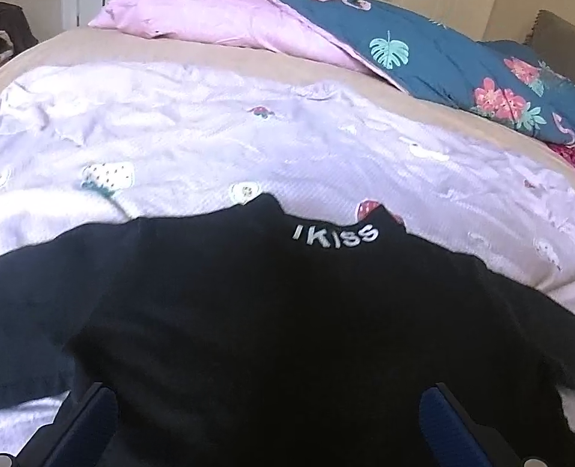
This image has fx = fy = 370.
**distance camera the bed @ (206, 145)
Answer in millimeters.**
About 456 mm.

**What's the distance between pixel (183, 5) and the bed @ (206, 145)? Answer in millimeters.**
About 802 mm, straight-line.

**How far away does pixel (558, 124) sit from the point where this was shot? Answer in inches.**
The depth is 39.0 in.

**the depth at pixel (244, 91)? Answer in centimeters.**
61.0 cm, roughly.

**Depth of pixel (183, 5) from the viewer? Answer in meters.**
Estimated at 0.949 m.

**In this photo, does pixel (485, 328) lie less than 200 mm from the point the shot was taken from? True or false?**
False

